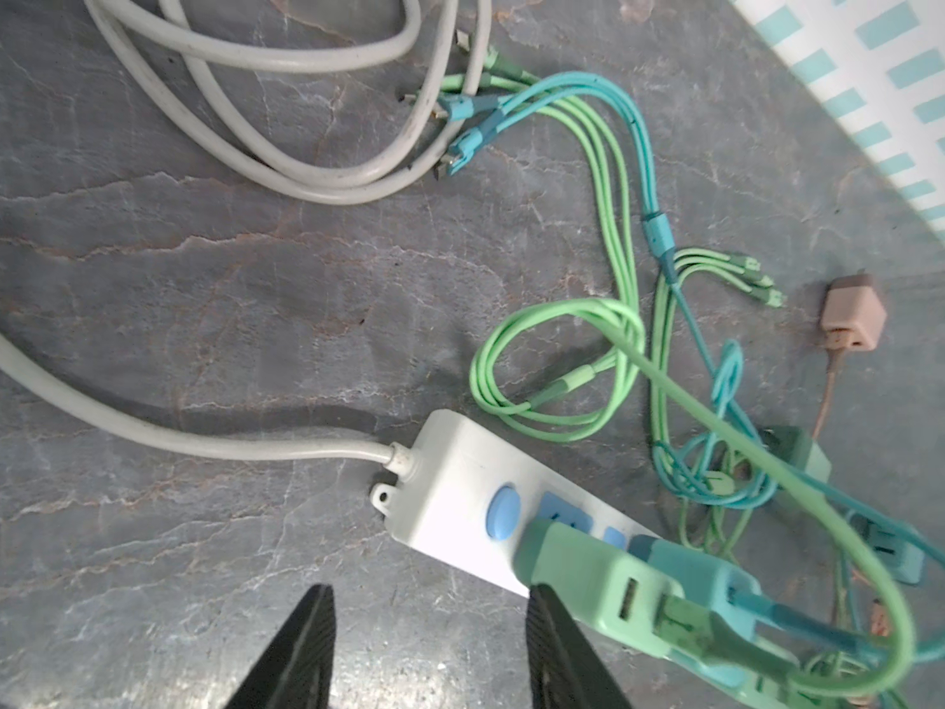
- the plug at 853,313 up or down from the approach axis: down
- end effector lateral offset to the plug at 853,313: right by 33.9 centimetres
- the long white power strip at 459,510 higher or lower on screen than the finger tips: higher
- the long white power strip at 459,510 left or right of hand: right
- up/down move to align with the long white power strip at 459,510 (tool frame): down by 3.3 centimetres
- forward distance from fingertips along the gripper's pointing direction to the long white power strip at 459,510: 6.4 centimetres
